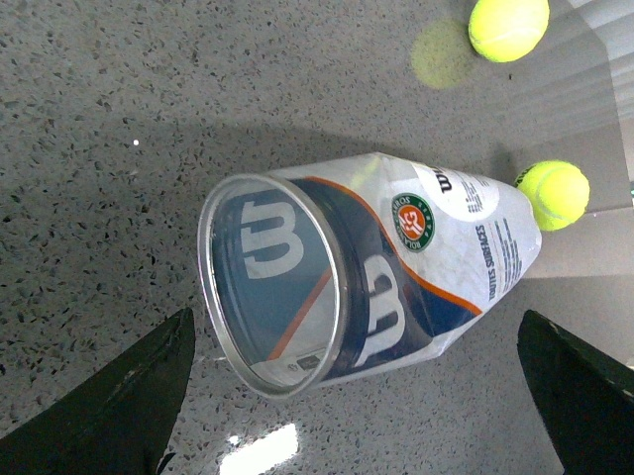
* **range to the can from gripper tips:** 2 cm
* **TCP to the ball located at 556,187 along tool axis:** 25 cm
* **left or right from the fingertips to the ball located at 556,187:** right
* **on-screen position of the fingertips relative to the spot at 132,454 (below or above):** above
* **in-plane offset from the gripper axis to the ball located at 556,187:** 20 cm right, 6 cm down
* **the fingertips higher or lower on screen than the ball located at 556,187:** lower
